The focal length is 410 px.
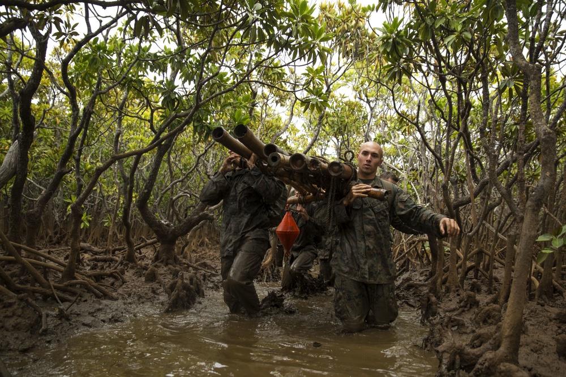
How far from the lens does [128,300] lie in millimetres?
4945

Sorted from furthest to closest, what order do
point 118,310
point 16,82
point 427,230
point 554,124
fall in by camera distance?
point 16,82 > point 118,310 > point 427,230 > point 554,124

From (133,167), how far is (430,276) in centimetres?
477

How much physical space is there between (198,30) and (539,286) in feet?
16.6

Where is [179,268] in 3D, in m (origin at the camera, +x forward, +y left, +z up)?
(6.67, 1.68, -1.29)

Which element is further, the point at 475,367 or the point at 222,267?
the point at 222,267

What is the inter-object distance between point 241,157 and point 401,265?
5.09m

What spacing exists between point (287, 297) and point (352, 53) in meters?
5.83

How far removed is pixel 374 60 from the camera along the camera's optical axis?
9.00 meters

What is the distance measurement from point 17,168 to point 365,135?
8.17 m

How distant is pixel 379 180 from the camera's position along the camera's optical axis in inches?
166

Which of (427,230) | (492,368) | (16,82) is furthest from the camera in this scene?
(16,82)

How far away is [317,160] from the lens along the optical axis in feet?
10.7

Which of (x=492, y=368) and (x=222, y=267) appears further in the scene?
(x=222, y=267)

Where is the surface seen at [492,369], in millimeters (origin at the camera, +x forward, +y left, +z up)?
(2268, -1150, -996)

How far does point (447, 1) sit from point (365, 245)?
284 centimetres

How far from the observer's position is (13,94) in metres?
4.57

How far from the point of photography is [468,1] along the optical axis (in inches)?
174

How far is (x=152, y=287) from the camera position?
5.56m

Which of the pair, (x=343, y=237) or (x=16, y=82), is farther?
(x=16, y=82)

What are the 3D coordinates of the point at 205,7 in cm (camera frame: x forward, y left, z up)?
(445, 83, 196)

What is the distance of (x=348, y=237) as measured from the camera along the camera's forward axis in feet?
13.2

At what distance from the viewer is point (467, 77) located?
14.5 ft
